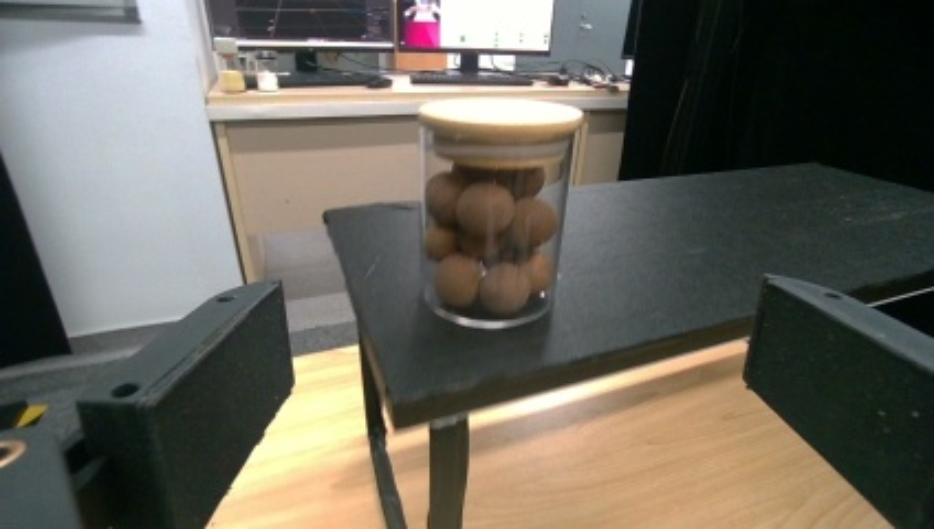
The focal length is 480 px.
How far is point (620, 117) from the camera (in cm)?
180.7
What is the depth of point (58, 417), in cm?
125.4
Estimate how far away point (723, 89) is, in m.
1.452
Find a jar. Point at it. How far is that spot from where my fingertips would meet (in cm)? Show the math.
Where the fingertips would meet: at (508, 296), depth: about 11.4 cm
Jar: at (496, 139), depth: about 18.3 cm
Ahead = object depth - fingertip depth = 18.3 - 11.4 = 6.9 cm
Right of the fingertips: about 0.2 cm
Down from the fingertips: about -5.5 cm
Distance = sqrt(ahead^2 + right^2 + down^2) = sqrt(6.9^2 + 0.2^2 + (-5.5)^2) = 8.8 cm
